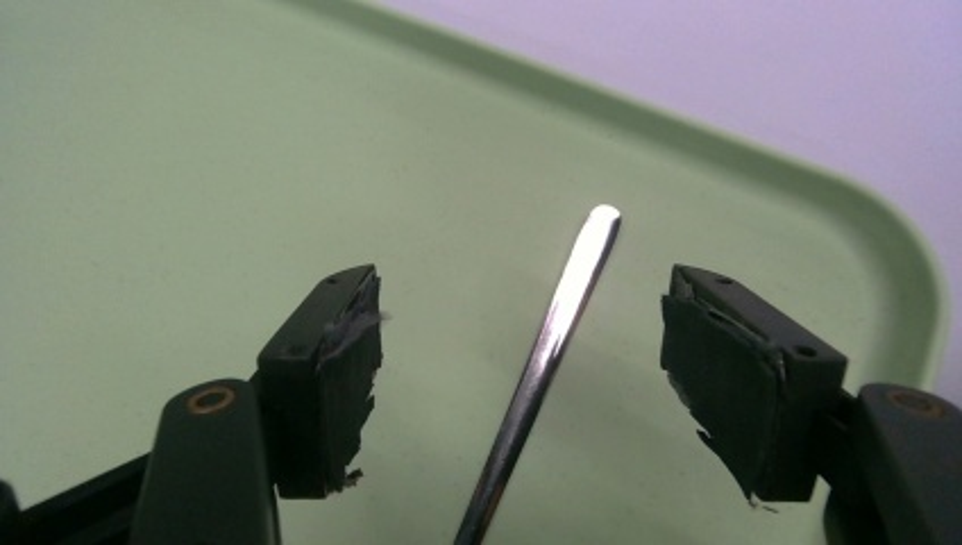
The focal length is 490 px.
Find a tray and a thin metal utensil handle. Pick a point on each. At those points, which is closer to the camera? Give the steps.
Tray: pixel (259, 144), depth ~ 17.3 cm
Thin metal utensil handle: pixel (600, 232), depth ~ 15.0 cm
Comparison: 15.0 < 17.3
Answer: thin metal utensil handle
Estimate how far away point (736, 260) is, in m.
0.143
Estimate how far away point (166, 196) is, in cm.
17.0
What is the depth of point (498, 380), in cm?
13.7
